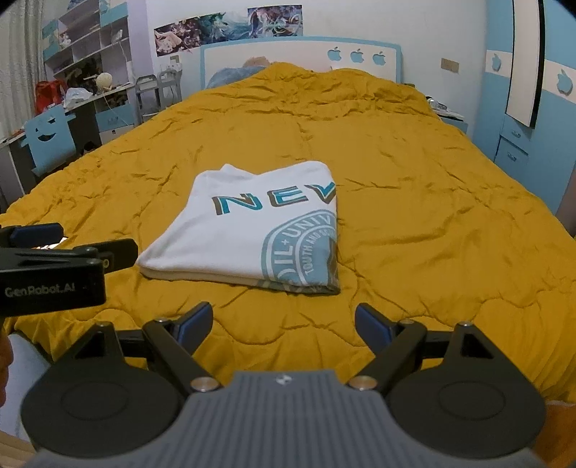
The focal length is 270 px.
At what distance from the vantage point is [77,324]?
256mm

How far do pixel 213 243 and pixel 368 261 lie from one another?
19.8cm

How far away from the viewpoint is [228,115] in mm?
1102

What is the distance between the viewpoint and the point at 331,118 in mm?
973

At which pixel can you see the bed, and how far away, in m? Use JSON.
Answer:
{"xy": [414, 202], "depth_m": 0.447}

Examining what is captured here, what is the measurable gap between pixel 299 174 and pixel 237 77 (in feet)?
4.405

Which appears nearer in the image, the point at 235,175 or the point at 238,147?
the point at 235,175

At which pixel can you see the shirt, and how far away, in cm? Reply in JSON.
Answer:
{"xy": [252, 230], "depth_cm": 35.2}

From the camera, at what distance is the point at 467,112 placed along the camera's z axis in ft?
5.466

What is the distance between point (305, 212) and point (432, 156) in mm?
510

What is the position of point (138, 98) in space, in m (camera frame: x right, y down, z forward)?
(-1.109, -1.107, 1.603)

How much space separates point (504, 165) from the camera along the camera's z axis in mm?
1408

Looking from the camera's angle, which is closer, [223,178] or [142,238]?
[142,238]

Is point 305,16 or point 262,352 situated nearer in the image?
point 262,352

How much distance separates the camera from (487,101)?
144.7 centimetres

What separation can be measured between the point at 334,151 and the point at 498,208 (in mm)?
425

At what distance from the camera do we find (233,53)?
167.4 centimetres

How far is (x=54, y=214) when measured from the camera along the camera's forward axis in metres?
0.472

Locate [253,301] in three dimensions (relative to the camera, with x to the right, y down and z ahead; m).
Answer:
(-0.034, 0.063, 0.291)
